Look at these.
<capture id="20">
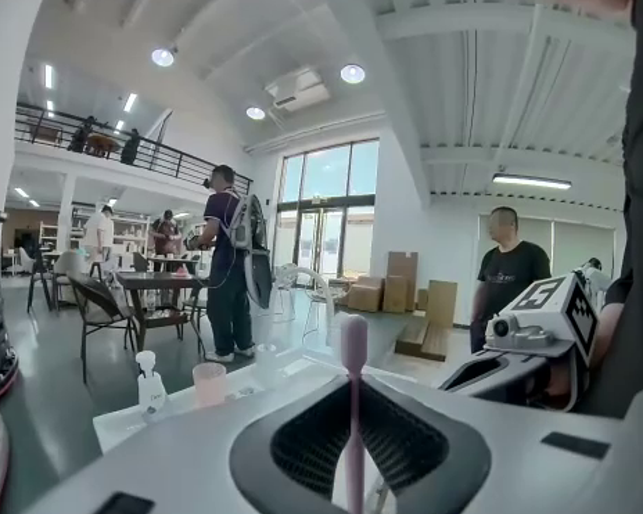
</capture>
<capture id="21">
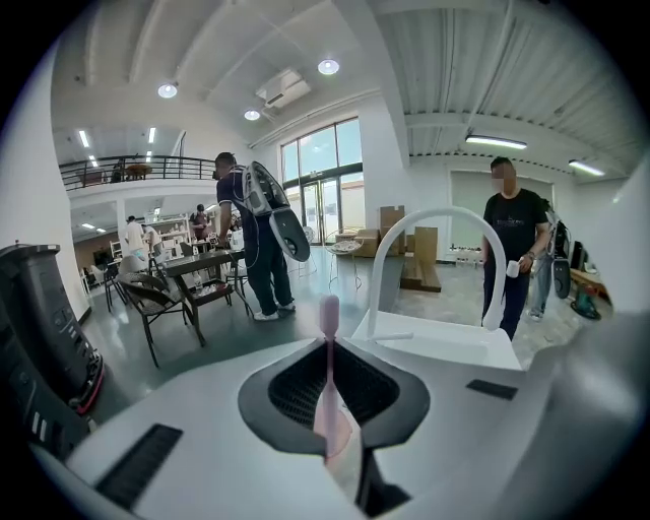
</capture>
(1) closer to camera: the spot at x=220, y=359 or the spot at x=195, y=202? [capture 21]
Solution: The nearer one is the spot at x=220, y=359.
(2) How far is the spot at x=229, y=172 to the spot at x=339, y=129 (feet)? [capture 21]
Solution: 16.6ft
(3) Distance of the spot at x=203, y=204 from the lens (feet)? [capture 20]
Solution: It's roughly 19.4ft from the lens.
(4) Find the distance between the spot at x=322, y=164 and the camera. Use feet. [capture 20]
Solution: Somewhere near 20.0ft.
